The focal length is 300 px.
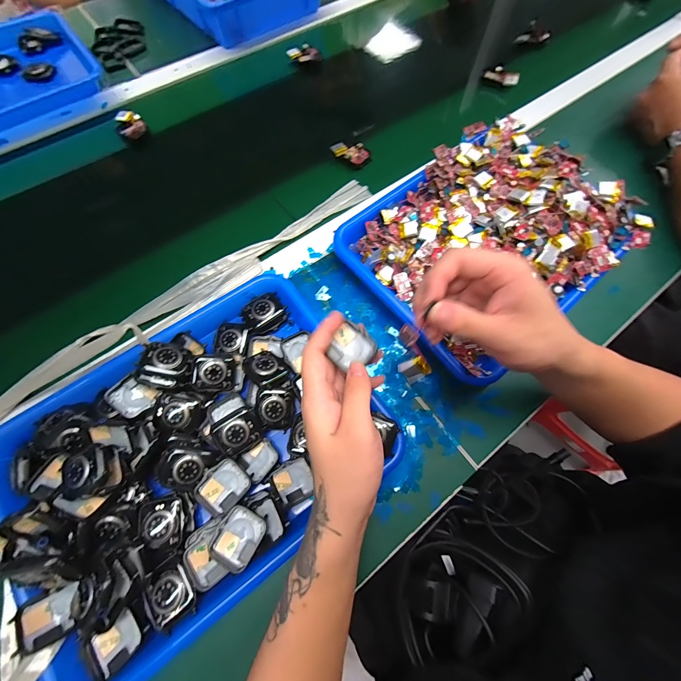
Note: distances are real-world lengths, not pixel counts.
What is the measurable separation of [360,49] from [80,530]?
1472 mm

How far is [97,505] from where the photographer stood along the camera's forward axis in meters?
0.254

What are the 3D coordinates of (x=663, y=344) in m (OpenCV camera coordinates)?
(0.599, 0.007, 0.553)

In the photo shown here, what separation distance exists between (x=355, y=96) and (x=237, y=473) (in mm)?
1324

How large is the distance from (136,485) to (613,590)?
411 millimetres

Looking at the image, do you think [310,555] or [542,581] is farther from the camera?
[542,581]

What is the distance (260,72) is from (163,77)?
16.3 centimetres

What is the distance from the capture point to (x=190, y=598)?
0.790 ft

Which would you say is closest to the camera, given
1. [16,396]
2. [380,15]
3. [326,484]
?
[326,484]

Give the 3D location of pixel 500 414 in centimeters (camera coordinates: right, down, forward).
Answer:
(17.4, 8.0, 32.4)

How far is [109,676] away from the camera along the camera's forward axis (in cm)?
22.8

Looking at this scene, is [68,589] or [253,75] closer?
[68,589]

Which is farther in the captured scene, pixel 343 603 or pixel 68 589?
pixel 68 589

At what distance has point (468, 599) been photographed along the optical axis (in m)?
0.304

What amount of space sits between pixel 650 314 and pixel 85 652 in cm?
90.9

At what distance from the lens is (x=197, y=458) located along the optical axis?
10.84 inches

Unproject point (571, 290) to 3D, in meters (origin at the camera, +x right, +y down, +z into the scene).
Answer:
(0.262, -0.057, 0.339)

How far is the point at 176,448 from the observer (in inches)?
10.78

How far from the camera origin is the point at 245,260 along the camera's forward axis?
0.366 meters

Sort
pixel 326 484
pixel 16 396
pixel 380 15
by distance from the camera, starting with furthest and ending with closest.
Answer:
1. pixel 380 15
2. pixel 16 396
3. pixel 326 484

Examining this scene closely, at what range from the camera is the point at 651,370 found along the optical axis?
27.5 cm

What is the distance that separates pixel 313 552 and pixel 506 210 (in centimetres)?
38.4

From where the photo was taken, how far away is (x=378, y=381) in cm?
26.9
